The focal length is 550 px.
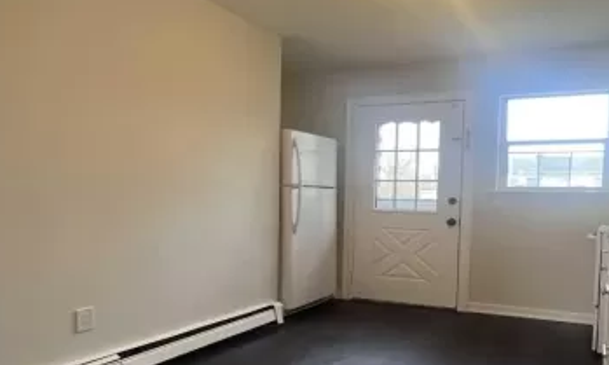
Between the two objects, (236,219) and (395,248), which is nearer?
(236,219)

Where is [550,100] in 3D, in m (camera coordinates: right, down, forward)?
(2.04, -0.67, 4.38)

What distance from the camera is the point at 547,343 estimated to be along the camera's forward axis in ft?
11.8

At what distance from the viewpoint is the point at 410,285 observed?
496 cm

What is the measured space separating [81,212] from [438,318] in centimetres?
280

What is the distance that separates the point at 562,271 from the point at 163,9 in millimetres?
3464

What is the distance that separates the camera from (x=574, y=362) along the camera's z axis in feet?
10.4

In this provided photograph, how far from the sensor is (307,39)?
448 centimetres

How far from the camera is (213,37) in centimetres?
384

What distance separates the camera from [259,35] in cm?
426

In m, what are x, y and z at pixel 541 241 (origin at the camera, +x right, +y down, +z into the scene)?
(1.97, 0.49, 4.34)

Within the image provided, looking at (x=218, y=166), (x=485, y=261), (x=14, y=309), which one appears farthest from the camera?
(x=485, y=261)

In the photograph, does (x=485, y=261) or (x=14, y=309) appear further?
(x=485, y=261)

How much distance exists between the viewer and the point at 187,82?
11.9 ft

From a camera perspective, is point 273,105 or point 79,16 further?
point 273,105

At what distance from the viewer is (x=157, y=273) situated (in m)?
3.42

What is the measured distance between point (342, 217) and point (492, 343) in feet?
6.68

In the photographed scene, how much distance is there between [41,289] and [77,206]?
17.0 inches

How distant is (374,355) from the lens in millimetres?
3478

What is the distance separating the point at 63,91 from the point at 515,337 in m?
3.20

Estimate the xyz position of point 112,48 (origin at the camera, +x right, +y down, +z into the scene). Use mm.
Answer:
(-976, -693, 3136)

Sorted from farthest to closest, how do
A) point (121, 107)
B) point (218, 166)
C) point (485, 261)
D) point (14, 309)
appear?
point (485, 261)
point (218, 166)
point (121, 107)
point (14, 309)

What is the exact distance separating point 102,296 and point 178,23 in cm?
165
